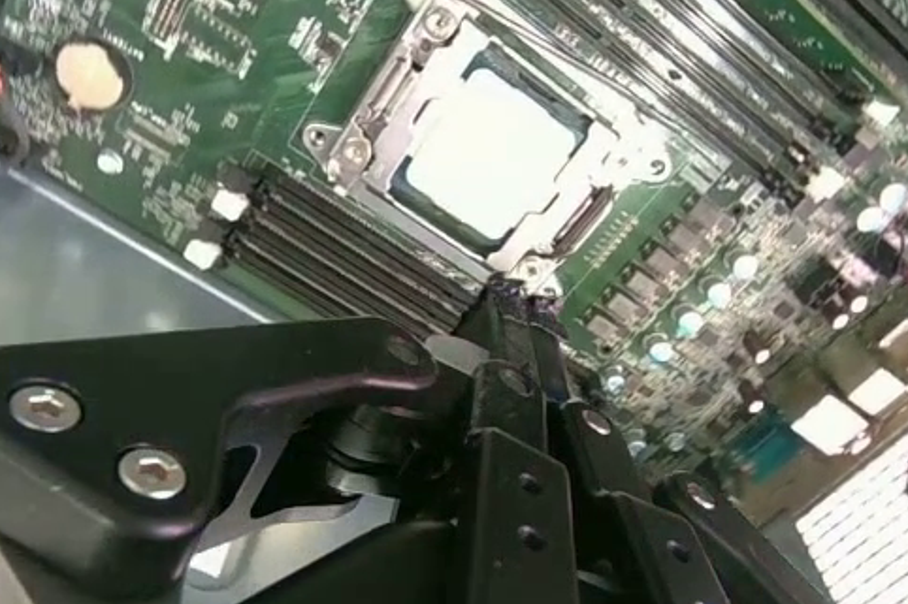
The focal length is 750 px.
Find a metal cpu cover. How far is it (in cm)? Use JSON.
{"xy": [464, 145], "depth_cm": 23.0}
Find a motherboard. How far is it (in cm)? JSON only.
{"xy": [707, 132], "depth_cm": 23.3}
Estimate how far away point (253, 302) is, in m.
0.266
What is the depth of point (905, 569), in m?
0.225
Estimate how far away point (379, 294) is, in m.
0.266
